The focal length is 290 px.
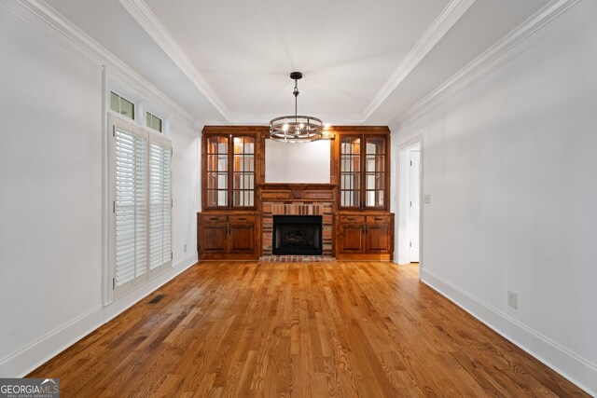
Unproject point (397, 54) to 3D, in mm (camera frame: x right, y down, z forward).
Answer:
(1108, -1612, 3197)

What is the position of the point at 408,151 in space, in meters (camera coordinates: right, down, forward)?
(2.13, -0.92, 5.56)

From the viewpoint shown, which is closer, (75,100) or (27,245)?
(27,245)

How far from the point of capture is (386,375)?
2.03 m

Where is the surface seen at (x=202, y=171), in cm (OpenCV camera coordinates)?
(-194, -57, 583)

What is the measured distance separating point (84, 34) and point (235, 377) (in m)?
3.10

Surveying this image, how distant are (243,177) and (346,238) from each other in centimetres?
244

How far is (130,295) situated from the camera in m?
3.32

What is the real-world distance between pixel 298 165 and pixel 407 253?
277 centimetres

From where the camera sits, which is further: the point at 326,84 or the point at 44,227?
the point at 326,84

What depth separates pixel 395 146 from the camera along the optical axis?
5.67 meters

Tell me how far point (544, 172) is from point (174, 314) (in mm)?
3680

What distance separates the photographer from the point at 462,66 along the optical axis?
3150mm

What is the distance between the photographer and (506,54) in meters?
2.65

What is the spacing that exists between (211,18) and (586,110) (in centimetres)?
301

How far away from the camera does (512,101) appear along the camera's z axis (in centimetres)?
261

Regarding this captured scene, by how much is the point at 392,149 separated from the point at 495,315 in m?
3.68

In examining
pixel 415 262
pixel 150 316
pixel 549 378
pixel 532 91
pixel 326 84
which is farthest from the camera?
pixel 415 262

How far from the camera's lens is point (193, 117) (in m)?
5.30

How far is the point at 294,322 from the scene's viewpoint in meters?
2.88

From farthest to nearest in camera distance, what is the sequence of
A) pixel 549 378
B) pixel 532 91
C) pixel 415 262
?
pixel 415 262 > pixel 532 91 > pixel 549 378

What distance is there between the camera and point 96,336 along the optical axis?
8.53 ft

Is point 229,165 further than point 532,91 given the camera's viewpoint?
Yes
